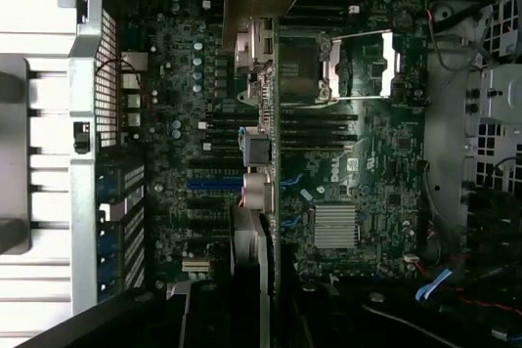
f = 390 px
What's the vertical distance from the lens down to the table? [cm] 40.6 centimetres
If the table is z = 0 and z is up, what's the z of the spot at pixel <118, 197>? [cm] 12.4 centimetres
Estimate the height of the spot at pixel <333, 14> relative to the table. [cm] 1.7 centimetres
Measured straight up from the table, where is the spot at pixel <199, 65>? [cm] 1.8 centimetres
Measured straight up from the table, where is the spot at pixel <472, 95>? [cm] 0.0 centimetres
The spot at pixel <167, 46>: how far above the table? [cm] 1.6 centimetres
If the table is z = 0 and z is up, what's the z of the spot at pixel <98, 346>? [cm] 32.3 centimetres
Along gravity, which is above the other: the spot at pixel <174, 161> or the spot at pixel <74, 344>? the spot at pixel <74, 344>
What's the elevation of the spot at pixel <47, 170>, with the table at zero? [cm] 0.0 centimetres
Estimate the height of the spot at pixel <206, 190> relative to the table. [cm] 1.6 centimetres
